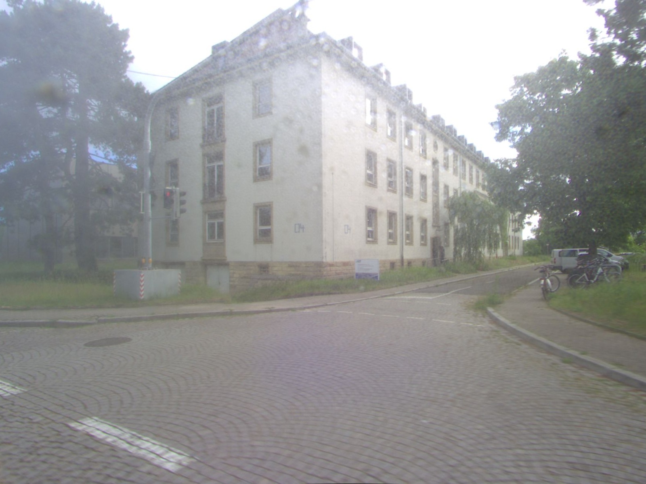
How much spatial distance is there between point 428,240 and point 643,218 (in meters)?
15.4

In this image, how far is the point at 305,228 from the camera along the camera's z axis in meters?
21.2

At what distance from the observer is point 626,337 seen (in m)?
6.67

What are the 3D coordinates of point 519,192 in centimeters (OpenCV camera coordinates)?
(1296, -316, 2542)

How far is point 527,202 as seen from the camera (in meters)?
21.9

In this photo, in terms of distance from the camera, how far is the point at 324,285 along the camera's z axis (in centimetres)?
1690

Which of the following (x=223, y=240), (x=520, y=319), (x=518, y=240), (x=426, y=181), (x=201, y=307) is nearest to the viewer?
(x=520, y=319)

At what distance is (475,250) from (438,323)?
91.8 ft

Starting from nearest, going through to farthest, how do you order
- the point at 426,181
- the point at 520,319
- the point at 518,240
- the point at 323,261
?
the point at 520,319 → the point at 323,261 → the point at 426,181 → the point at 518,240

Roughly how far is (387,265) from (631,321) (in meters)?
19.1

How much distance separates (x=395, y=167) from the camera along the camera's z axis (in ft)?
91.4

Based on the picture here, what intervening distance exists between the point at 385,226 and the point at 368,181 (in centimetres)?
344

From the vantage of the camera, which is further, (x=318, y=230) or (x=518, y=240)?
(x=518, y=240)

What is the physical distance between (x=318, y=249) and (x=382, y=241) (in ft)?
21.9

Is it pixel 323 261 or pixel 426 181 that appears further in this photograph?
pixel 426 181

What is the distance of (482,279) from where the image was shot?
76.5 feet

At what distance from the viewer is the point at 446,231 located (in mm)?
37327

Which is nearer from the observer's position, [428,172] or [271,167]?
[271,167]

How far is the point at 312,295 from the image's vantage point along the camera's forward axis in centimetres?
1655

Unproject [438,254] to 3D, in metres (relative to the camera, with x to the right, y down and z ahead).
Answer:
(9.64, 0.99, 32.48)

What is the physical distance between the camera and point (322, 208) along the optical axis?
20611 mm

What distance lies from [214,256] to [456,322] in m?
19.2

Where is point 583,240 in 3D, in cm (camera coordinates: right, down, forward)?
(1496, -7, 2182)
